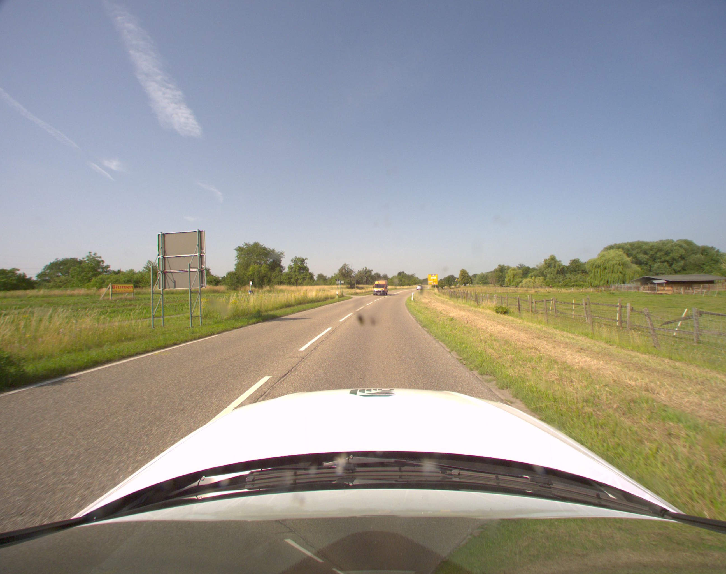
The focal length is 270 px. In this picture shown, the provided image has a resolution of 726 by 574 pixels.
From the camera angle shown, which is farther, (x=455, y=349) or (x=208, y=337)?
(x=208, y=337)

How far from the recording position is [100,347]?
23.9 feet

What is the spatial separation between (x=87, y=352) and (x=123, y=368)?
6.42ft

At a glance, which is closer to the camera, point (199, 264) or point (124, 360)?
point (124, 360)

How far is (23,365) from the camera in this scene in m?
4.52

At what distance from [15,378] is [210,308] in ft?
34.2

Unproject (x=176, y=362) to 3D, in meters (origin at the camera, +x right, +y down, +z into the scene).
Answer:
(-3.94, 1.56, 5.59)

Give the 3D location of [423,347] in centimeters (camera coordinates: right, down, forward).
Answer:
(140, 156, 695)

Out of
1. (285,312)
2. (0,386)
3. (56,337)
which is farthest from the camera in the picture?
(285,312)

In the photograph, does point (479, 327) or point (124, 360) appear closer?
point (124, 360)

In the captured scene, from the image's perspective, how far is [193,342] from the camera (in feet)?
25.6

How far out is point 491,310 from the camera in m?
21.3

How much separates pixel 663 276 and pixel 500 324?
84.0 meters

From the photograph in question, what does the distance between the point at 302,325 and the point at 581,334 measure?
11292 mm

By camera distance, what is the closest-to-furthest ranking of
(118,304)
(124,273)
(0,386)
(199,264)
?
(0,386) < (199,264) < (118,304) < (124,273)

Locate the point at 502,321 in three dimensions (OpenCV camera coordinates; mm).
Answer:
(6951, 1860, 14067)

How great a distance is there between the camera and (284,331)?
9748 millimetres

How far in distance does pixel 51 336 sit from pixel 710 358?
17.9 metres

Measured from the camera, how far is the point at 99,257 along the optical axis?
237 feet

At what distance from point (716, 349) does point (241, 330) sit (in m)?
16.8

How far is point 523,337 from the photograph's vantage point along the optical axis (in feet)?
29.0

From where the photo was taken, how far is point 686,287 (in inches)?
2481

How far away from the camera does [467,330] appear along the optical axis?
9.34 metres
